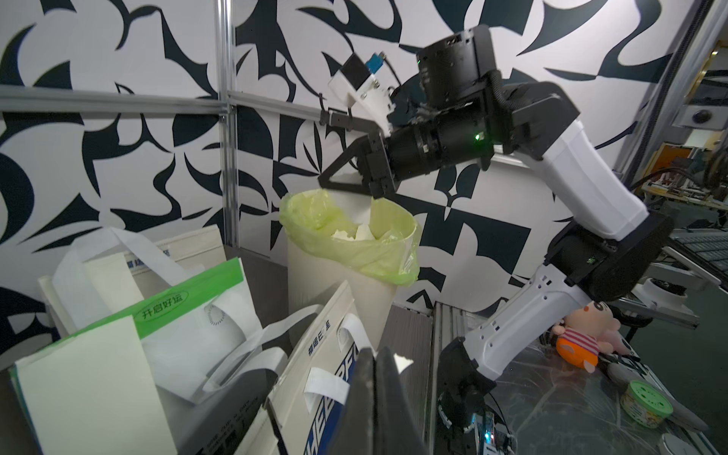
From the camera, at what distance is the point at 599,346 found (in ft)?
2.094

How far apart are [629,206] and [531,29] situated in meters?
0.432

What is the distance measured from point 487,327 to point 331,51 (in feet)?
2.229

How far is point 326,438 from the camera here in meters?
0.307

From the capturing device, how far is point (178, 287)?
0.296 meters

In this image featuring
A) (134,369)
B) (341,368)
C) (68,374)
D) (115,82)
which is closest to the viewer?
(68,374)

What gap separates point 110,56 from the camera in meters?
0.482

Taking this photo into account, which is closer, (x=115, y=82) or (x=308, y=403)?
(x=308, y=403)

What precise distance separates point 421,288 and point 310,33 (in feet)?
2.404

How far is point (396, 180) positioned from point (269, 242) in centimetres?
72.0

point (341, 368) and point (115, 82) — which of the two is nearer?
point (341, 368)

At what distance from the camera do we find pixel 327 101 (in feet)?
2.261

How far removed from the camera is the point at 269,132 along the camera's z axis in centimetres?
76.6

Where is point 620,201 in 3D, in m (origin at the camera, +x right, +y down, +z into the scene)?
(0.284, -0.019, 0.290)

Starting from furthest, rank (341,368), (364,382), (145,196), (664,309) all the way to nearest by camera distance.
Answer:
(664,309)
(145,196)
(341,368)
(364,382)

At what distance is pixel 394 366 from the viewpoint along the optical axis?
3.23 inches

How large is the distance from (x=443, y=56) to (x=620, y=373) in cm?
82.2

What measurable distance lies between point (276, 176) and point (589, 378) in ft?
3.228

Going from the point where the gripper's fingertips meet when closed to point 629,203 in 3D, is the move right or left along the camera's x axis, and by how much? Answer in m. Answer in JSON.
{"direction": "right", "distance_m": 0.295}

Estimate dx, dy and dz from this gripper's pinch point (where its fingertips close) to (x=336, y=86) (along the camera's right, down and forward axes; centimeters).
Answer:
(-3.9, -19.1, 19.2)

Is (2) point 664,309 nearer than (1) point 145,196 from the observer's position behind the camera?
No

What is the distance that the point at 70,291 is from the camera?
267 millimetres

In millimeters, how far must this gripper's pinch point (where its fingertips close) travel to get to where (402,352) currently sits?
579

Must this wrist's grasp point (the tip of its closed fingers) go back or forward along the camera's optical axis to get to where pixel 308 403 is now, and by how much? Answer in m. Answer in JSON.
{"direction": "forward", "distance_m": 0.182}

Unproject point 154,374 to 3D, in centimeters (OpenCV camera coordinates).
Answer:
(-22.0, 14.7, 25.7)

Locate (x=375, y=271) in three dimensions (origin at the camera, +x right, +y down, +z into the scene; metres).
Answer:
(0.008, 0.082, 0.428)

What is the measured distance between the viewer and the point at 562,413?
0.534m
